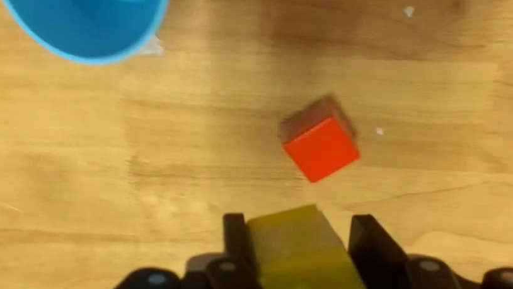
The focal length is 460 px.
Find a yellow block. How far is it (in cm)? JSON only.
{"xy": [305, 268], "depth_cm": 13.9}
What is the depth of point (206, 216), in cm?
40.7
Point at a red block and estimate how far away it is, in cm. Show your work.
Location: (317, 132)
Opposite edges: (301, 111), (337, 170)
Size in the image = √((337 − 301)² + (170 − 111)²) = 69 px
Real size ≈ 5.0 cm
Distance from the camera = focal length × real size ÷ size in the image = 460 × 5.0 ÷ 69 = 33.3 cm
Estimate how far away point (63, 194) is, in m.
0.409
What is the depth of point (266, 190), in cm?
38.6
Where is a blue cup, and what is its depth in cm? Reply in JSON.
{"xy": [90, 17], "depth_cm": 27.5}
